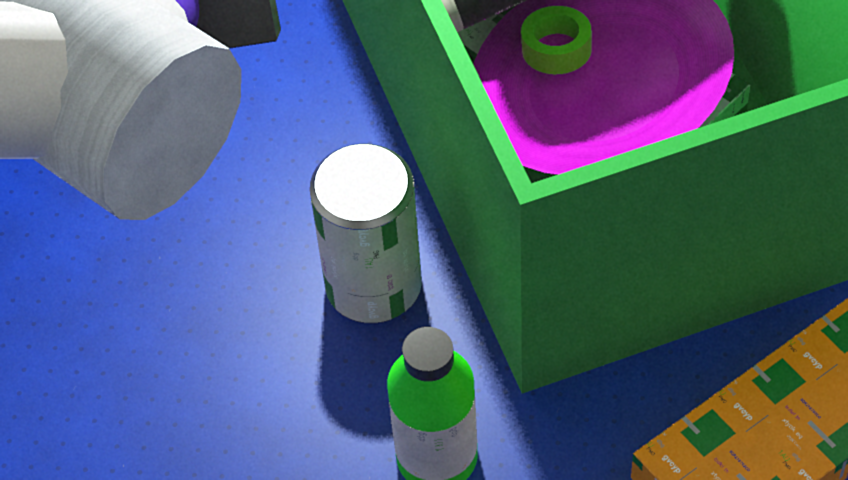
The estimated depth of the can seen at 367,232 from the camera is 4.2 feet.
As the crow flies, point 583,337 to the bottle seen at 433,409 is 0.4 feet.
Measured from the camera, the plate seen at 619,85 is 4.6 feet away.
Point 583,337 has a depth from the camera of 4.3 feet.
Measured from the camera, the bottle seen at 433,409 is 4.0 feet away.
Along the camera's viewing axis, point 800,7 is 4.4 feet out.
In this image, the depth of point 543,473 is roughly 4.3 feet.
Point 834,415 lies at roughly 4.2 feet from the camera.
